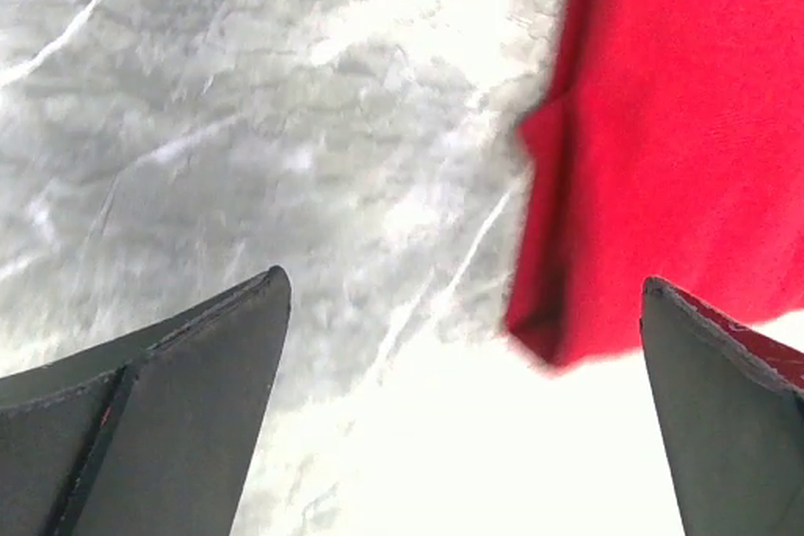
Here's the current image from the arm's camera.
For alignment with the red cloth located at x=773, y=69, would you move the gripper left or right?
right
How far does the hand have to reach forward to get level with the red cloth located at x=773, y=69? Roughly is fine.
93 millimeters
